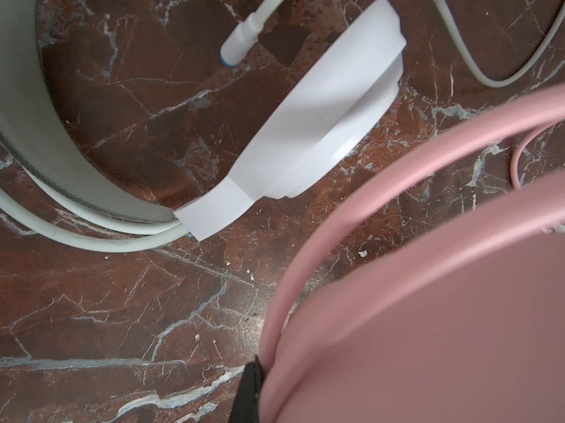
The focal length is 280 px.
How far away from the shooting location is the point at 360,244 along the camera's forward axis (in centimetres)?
21.4

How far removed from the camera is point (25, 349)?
183 millimetres

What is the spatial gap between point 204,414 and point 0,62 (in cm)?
24.8

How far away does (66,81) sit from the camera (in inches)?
6.49

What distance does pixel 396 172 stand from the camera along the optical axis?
6.3cm

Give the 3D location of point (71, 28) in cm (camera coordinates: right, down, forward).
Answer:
(-12.7, -10.3, 16.2)

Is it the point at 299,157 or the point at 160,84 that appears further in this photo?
the point at 160,84

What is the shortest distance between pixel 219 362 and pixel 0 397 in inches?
6.21

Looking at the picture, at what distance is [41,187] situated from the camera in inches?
6.43

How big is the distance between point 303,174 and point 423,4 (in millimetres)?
165

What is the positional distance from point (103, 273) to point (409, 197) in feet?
0.745

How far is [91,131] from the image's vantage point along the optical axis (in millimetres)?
171

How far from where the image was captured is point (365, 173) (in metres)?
0.207

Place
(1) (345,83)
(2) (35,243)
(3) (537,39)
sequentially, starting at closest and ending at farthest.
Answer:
1. (1) (345,83)
2. (2) (35,243)
3. (3) (537,39)

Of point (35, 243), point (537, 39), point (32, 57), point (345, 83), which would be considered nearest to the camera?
point (345, 83)

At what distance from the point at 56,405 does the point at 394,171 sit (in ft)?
0.892

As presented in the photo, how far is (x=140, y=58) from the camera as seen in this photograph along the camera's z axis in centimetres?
17.0

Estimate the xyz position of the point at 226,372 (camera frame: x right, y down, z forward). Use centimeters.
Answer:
(-4.4, 11.7, 21.1)

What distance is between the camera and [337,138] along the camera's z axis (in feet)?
0.343

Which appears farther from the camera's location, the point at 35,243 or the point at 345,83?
the point at 35,243

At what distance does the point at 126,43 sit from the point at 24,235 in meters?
0.134

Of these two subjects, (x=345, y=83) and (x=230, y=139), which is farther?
(x=230, y=139)

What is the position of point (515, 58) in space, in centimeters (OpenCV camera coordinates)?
(16.6, -10.2, 21.3)
